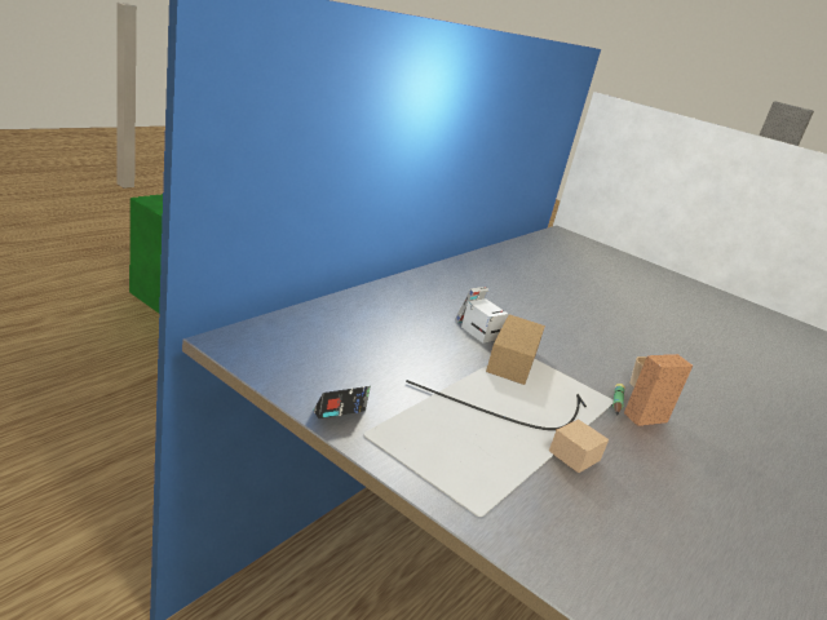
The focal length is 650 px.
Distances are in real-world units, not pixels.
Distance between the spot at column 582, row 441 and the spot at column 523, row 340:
276 mm
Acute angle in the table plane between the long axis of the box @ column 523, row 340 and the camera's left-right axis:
71°
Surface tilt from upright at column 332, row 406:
0°
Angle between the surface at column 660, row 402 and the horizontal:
90°
